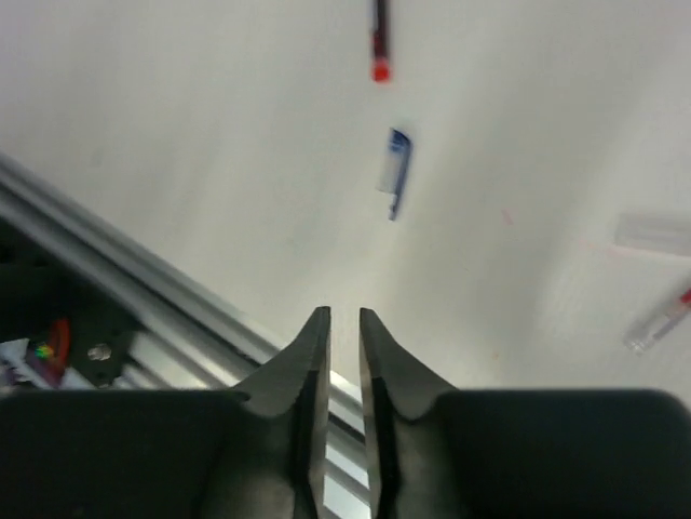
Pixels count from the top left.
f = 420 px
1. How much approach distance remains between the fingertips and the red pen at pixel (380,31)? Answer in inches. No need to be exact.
I'd say 7 inches.
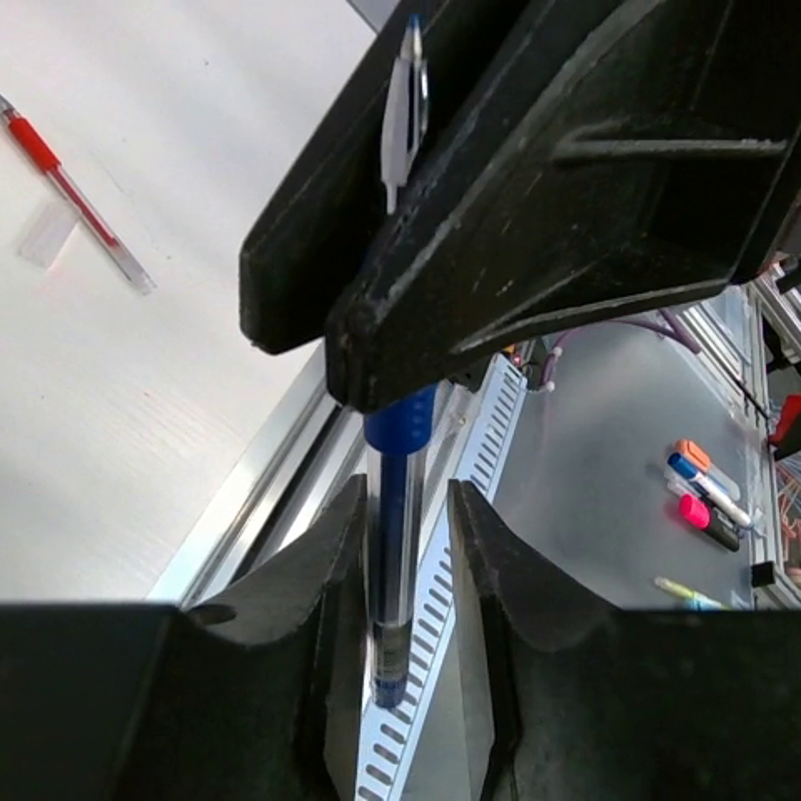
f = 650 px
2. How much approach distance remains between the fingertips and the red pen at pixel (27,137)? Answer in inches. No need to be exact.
I'd say 10 inches.
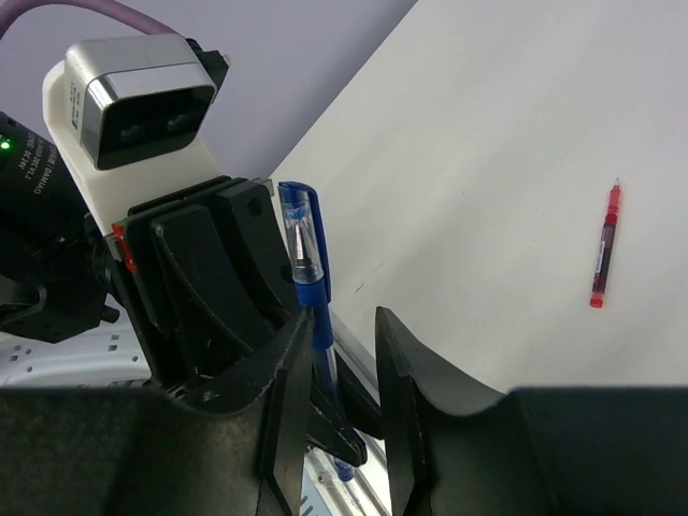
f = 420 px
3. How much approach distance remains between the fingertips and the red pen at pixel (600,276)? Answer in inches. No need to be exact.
I'd say 5 inches.
